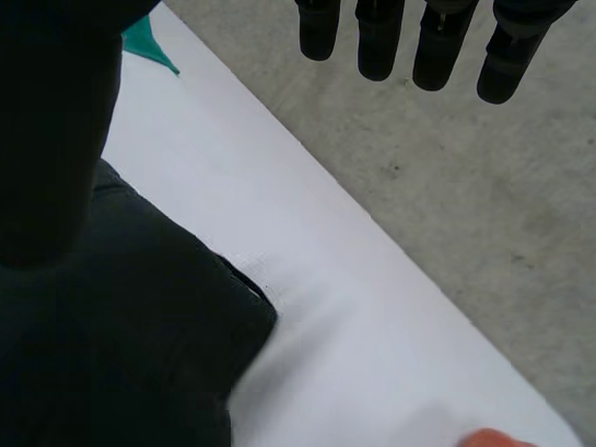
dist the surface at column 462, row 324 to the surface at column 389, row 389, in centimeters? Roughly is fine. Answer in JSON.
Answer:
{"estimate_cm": 26}
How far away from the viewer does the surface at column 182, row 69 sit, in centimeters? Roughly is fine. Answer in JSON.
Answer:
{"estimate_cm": 58}
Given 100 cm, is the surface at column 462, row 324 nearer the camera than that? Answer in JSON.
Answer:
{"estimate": true}
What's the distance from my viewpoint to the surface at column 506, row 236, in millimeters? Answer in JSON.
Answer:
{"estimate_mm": 564}
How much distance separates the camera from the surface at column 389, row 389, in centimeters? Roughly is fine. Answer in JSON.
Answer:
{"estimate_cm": 36}
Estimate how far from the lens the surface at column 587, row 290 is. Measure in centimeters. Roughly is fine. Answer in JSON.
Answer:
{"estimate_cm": 53}
